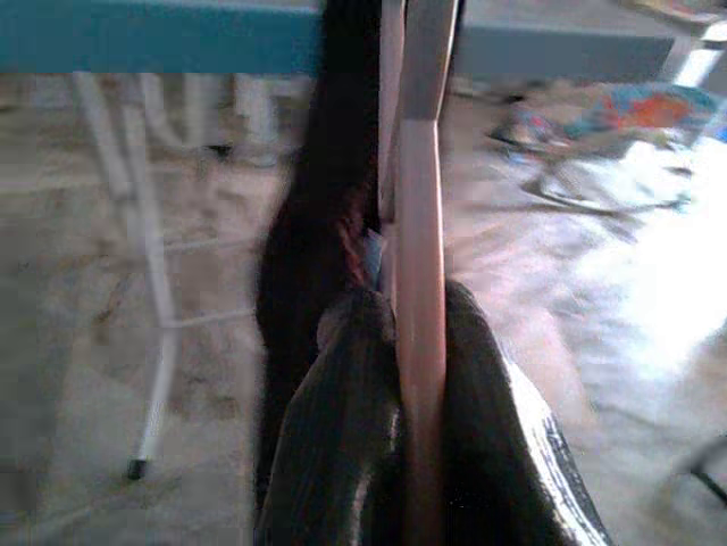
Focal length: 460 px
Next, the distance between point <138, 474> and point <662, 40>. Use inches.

36.1 inches

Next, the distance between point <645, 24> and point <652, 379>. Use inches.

33.8 inches

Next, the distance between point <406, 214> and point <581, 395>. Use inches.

41.1 inches

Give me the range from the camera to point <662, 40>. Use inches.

16.4 inches

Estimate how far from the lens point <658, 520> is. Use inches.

31.8 inches

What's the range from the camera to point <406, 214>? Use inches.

2.7 inches

